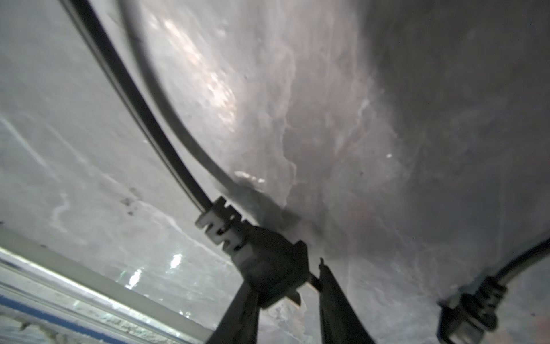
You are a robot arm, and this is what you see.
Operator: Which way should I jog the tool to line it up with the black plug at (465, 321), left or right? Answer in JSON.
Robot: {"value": "right"}
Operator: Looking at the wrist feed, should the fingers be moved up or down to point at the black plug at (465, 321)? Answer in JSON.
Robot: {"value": "down"}
